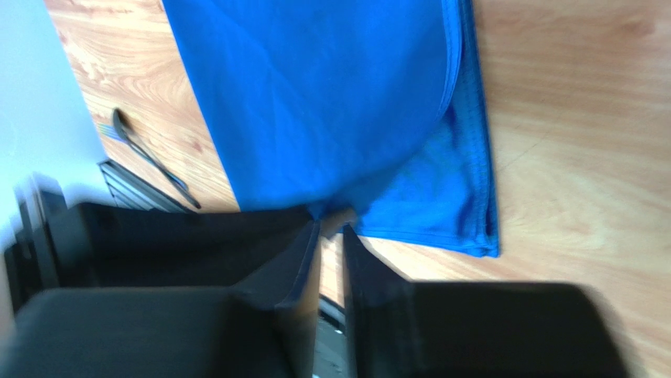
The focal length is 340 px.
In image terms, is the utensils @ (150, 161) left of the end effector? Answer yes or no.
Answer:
yes
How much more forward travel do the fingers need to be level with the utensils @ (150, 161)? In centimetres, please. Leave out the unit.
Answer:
26
